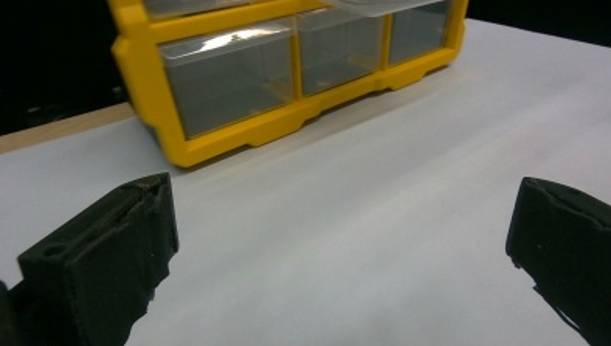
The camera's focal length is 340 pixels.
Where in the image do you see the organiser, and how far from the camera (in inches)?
(x=216, y=115), 11.6 inches
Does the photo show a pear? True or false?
false
